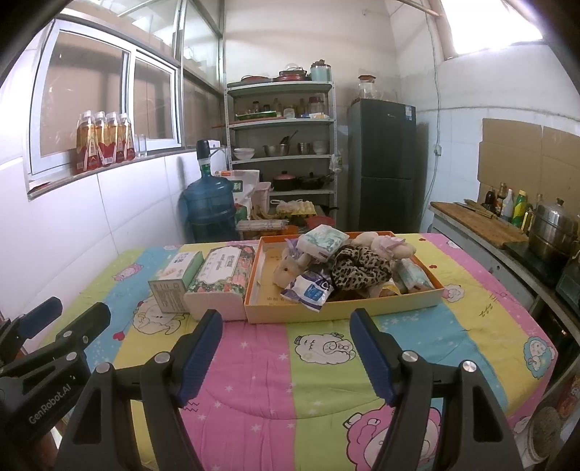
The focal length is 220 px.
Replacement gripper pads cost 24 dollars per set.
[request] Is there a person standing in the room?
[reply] No, nobody visible.
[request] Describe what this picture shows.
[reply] A robot gripper faces a kitchen table with a colorful cartoon tablecloth, holding a shallow box of mixed items, with shelves, a dark fridge and a counter behind it.
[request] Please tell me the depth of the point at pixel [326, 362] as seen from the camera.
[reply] approx. 23.4 centimetres
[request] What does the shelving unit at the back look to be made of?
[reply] Metal
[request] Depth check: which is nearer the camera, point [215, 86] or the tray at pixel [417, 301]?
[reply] the tray at pixel [417, 301]
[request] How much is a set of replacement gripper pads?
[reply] A set costs 24 dollars.
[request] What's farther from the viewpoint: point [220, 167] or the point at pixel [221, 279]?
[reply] point [220, 167]
